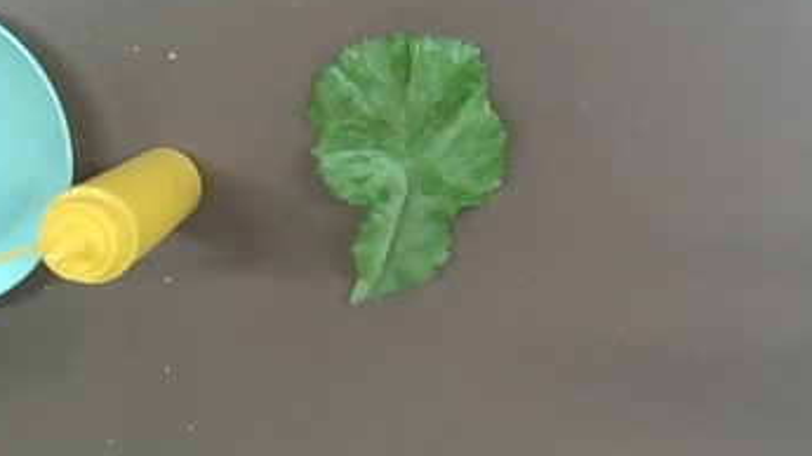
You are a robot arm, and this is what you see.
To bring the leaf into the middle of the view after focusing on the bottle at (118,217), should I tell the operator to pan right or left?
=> right
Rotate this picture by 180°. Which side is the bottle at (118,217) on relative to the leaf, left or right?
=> right
